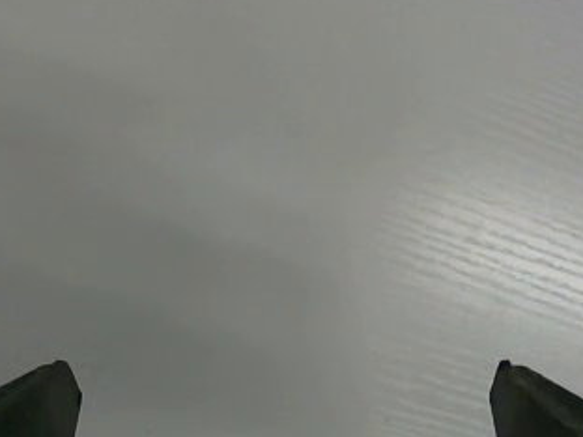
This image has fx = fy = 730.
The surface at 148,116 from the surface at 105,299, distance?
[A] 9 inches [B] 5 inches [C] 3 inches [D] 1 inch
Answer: C
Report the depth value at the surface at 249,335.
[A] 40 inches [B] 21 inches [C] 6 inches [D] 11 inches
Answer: D
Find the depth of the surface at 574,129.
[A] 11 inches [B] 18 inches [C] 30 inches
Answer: A
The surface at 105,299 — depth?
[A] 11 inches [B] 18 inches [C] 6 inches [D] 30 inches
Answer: A
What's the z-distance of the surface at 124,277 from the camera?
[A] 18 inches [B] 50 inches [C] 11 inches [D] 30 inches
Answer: C
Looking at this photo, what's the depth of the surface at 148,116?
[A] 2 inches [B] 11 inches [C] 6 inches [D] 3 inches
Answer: B
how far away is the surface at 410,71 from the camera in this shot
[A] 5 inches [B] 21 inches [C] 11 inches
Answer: C
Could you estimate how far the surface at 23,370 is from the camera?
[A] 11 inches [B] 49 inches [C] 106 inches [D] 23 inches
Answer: A
